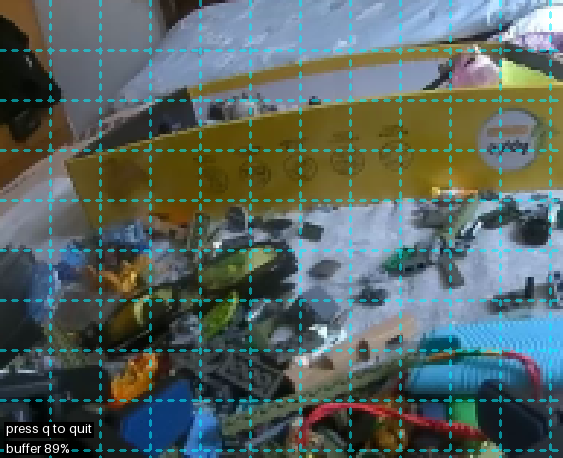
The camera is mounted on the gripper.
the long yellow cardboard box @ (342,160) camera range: 37.1 cm.
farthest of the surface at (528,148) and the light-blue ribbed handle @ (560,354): The surface at (528,148).
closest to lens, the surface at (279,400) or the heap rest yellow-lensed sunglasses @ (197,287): The surface at (279,400).
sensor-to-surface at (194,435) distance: 19.7 cm.
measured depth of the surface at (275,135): 37.0 cm.
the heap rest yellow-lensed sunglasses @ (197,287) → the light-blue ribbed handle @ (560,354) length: 20.8 cm.
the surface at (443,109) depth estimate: 32.8 cm.
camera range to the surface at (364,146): 36.0 cm.
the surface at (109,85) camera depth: 247.2 cm.
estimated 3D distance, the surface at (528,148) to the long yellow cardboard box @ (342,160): 15.6 cm.
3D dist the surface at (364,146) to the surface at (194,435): 25.7 cm.
